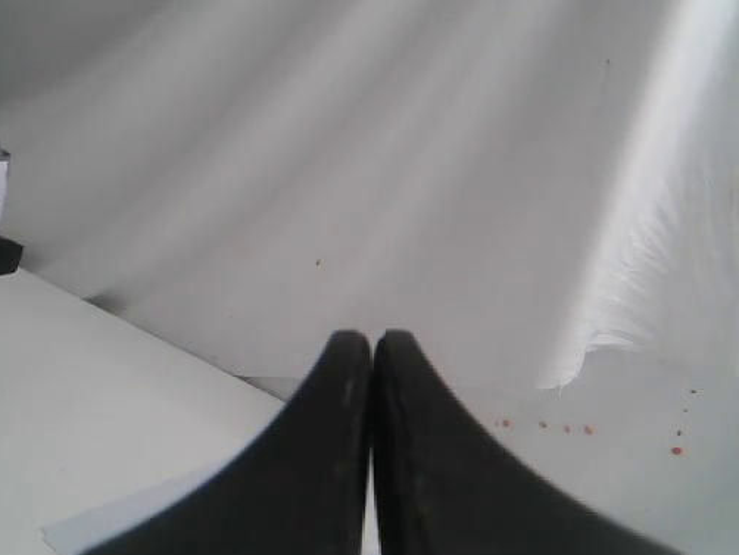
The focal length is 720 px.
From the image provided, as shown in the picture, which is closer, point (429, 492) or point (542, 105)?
point (429, 492)

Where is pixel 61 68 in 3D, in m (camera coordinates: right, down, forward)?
(-0.425, -0.288, 0.983)

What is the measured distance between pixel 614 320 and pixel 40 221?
826 millimetres

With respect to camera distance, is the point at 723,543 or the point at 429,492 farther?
the point at 723,543

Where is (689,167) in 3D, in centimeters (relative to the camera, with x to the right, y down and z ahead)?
(27.6, -9.6, 62.8)

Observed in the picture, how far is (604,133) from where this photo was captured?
25.34 inches

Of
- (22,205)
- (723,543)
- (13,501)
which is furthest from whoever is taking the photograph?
(22,205)

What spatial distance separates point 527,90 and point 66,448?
1.828 ft

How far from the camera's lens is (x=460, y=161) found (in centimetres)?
72.4

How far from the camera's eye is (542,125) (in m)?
0.675

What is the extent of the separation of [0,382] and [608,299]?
25.03 inches

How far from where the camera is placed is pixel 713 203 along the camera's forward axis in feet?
2.050

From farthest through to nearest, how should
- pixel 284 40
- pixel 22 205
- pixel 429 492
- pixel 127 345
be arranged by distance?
1. pixel 22 205
2. pixel 127 345
3. pixel 284 40
4. pixel 429 492

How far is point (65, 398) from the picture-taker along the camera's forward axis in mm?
798

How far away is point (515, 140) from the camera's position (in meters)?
0.691

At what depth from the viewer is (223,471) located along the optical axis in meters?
0.076

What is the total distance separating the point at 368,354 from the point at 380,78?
68.2cm

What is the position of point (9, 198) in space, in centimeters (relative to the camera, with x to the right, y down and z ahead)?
(-54.8, -12.2, 110.1)

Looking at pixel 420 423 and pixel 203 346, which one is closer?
pixel 420 423

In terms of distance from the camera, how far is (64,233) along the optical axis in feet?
3.456

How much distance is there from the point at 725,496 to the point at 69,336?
0.755 m

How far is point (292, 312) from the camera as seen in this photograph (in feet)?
2.867

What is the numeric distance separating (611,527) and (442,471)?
0.058 ft
